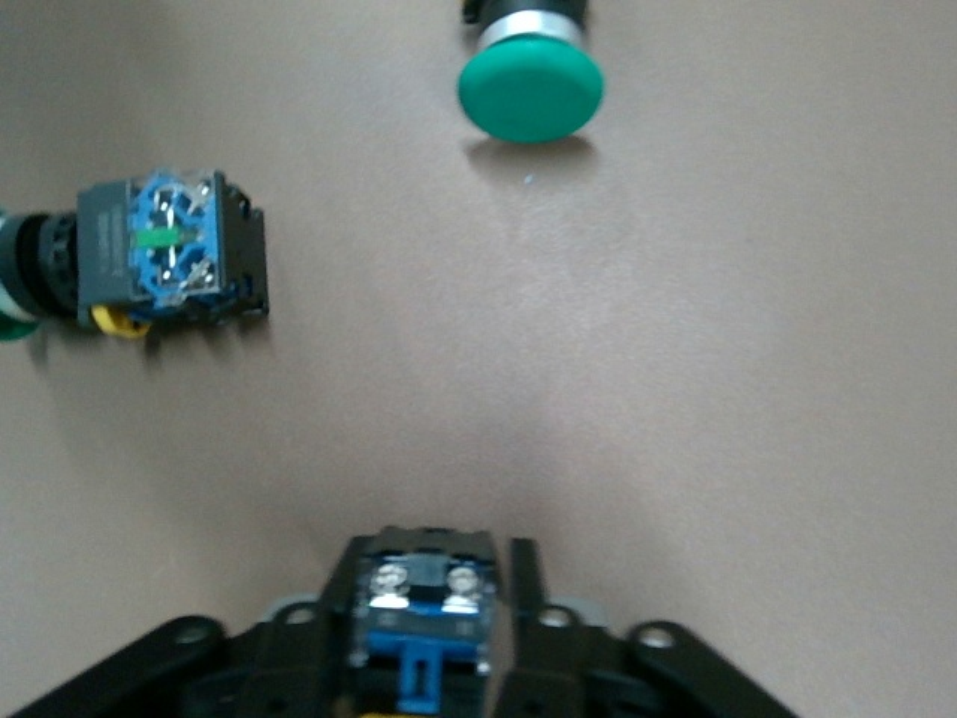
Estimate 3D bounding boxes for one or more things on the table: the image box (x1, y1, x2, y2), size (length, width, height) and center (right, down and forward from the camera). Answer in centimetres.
1. green push button switch: [459, 34, 604, 144]; [3.6, 1.1, 3.7]; [1.4, -6.9, 15.5] cm

